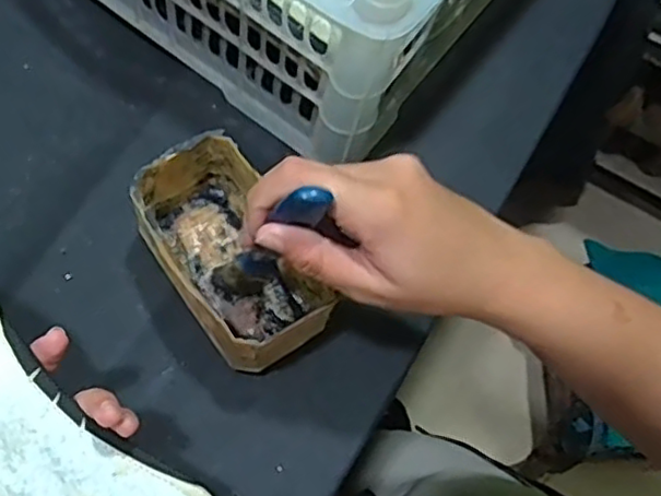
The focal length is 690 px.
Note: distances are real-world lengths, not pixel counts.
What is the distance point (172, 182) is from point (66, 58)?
156 mm

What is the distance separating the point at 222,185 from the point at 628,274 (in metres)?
0.863

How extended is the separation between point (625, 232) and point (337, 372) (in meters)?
1.279

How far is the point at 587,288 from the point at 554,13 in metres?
0.262

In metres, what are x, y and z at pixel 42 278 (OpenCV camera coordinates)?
(-0.181, 0.019, 0.411)

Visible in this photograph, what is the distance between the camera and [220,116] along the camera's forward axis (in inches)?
18.47

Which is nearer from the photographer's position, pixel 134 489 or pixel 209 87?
pixel 134 489

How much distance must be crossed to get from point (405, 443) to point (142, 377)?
0.385m

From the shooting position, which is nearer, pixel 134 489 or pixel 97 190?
pixel 134 489

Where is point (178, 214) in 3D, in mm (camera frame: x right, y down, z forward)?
(-98, -21, 434)

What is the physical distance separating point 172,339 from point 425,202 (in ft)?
0.627

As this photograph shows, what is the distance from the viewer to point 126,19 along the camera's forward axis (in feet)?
1.604

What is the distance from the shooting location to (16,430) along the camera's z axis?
11.26 inches

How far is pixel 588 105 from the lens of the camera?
1.165m

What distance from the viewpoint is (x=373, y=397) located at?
1.353 ft

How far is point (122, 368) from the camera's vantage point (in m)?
0.398

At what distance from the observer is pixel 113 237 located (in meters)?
0.426

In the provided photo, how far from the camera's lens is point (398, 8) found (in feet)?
1.114

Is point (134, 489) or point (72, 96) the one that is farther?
point (72, 96)

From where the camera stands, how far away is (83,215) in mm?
432

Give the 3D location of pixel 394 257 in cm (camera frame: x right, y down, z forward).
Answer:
(2.5, 0.4, 29.2)
